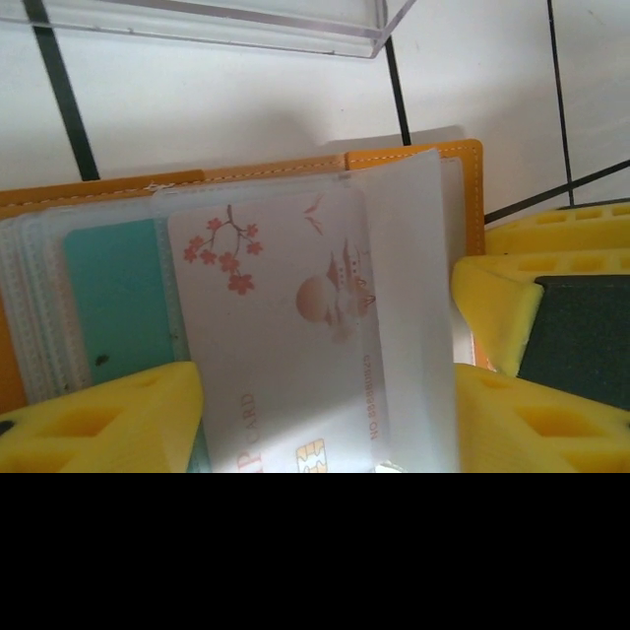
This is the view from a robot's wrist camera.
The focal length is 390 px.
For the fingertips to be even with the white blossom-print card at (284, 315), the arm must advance 0.014 m.
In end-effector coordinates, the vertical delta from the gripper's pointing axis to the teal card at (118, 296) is 0.025 m up.
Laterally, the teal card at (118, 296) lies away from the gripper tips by 0.043 m left.
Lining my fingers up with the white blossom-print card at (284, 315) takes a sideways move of 0.009 m left.
